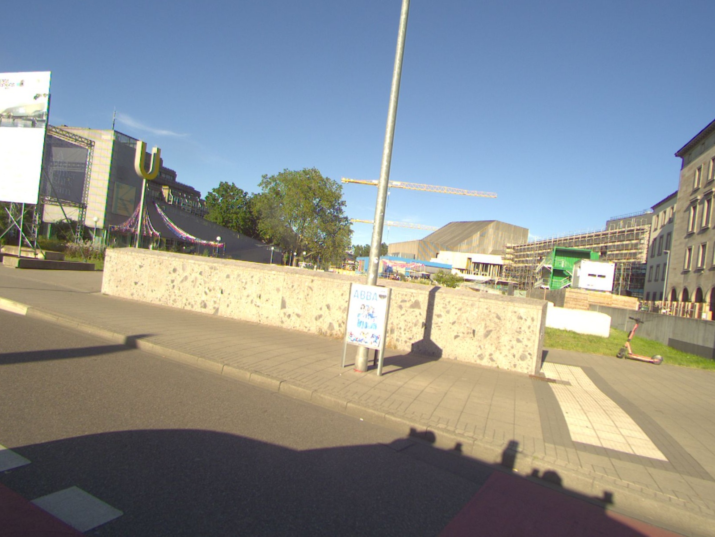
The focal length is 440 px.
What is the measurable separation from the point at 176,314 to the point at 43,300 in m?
2.61

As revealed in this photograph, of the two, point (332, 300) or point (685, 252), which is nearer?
point (332, 300)

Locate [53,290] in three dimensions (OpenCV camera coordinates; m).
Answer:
(-7.96, 0.57, 12.00)

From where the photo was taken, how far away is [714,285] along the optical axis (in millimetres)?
38140

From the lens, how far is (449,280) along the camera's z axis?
164 feet

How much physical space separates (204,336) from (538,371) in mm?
6588

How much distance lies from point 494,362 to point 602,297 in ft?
119

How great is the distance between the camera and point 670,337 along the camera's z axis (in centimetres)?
1832

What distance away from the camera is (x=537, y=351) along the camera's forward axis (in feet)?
28.7

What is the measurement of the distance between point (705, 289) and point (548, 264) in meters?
30.8

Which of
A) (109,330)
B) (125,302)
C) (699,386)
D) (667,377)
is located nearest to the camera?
(109,330)

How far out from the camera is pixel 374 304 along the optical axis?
6568 mm

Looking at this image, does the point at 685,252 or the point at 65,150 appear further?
the point at 685,252

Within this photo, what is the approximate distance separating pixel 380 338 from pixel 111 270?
9526 mm

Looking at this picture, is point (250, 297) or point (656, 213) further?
point (656, 213)

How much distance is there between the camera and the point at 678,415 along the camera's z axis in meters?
6.21

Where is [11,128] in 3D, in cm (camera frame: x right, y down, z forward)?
(-1285, -502, 1727)

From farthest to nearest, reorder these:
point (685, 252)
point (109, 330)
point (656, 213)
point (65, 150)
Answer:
point (656, 213) > point (685, 252) > point (65, 150) > point (109, 330)

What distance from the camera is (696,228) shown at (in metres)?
43.8

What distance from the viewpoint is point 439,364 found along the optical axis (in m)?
8.58

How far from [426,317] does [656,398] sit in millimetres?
4466

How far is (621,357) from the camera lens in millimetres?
12655

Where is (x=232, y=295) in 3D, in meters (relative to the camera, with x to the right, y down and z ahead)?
(-3.13, 0.66, 11.25)
